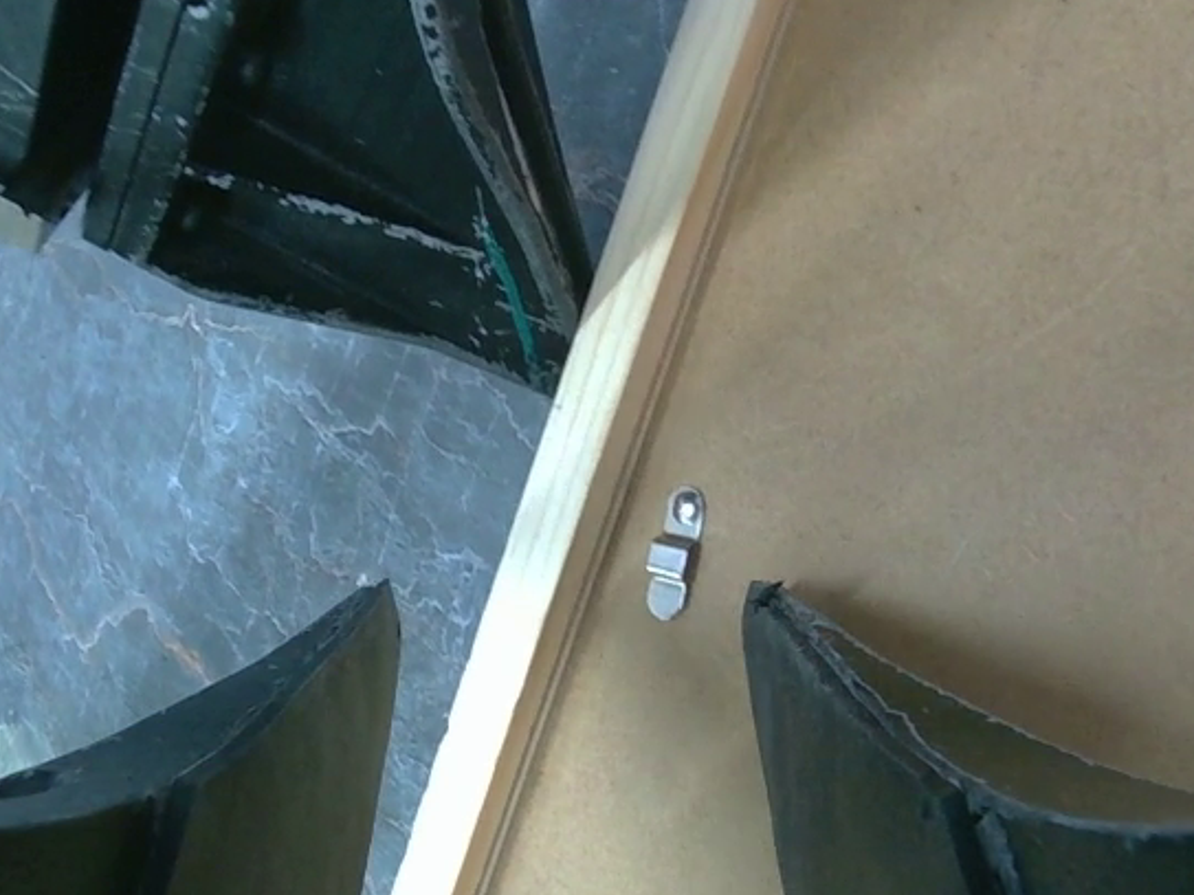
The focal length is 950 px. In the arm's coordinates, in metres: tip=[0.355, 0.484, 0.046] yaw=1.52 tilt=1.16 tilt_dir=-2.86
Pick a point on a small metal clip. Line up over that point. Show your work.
Small metal clip: at (678, 544)
Going straight down, the gripper lands at: (653, 609)
Offset right in the image ~ 0.005 m
Offset up in the image ~ 0.011 m
Image right, in the arm's axes = (cos(yaw), sin(yaw)) = (cos(1.52), sin(1.52)) = (0.051, 0.999)
Image up, in the arm's axes = (-sin(yaw), cos(yaw)) = (-0.999, 0.051)
Move = offset right * image right + offset up * image up = 0.005 * (0.051, 0.999) + 0.011 * (-0.999, 0.051) = (-0.011, 0.006) m
New position = tip + move = (0.355, 0.484) + (-0.011, 0.006) = (0.344, 0.490) m
Distance to move = sqrt((-0.011)**2 + 0.006**2) = 0.013 m
Lined up already (within 0.02 m)? 0.013 < 0.02, so yes
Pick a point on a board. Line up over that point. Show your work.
Board: at (1087, 396)
Going straight down, the gripper lands at: (653, 609)
Offset right in the image ~ 0.072 m
Offset up in the image ~ 0.027 m
Image right, in the arm's axes = (cos(yaw), sin(yaw)) = (cos(1.52), sin(1.52)) = (0.051, 0.999)
Image up, in the arm's axes = (-sin(yaw), cos(yaw)) = (-0.999, 0.051)
Move = offset right * image right + offset up * image up = 0.072 * (0.051, 0.999) + 0.027 * (-0.999, 0.051) = (-0.023, 0.073) m
New position = tip + move = (0.355, 0.484) + (-0.023, 0.073) = (0.332, 0.557) m
Distance to move = sqrt((-0.023)**2 + 0.073**2) = 0.077 m
Lined up already (within 0.02 m)? 0.077 >= 0.02, so no
